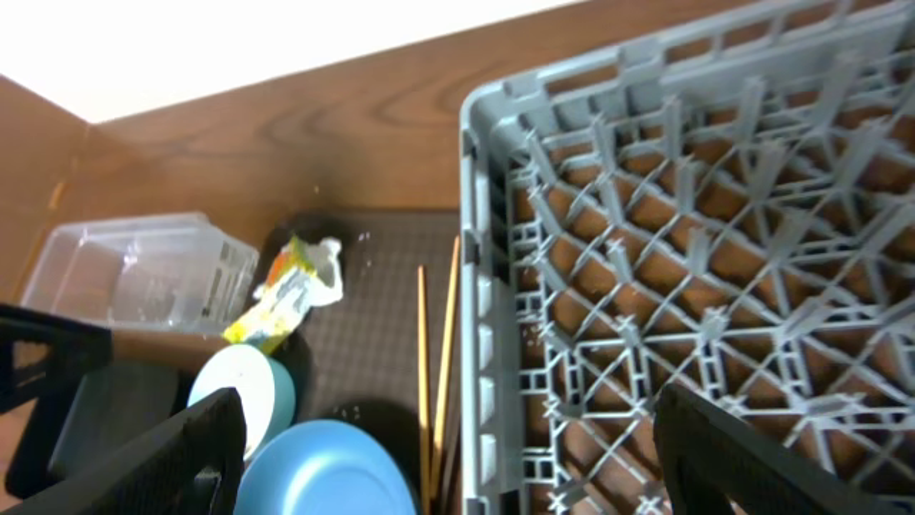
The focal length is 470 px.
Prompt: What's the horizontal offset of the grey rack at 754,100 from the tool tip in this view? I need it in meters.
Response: The side-to-side move that centers the gripper on the grey rack at 754,100 is 0.23 m to the right.

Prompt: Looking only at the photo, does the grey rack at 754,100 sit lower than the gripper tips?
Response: No.

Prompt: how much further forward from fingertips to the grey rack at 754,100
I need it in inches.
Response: The approach-axis offset between the TCP and the grey rack at 754,100 is 12 in.

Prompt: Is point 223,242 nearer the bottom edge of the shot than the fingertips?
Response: No.

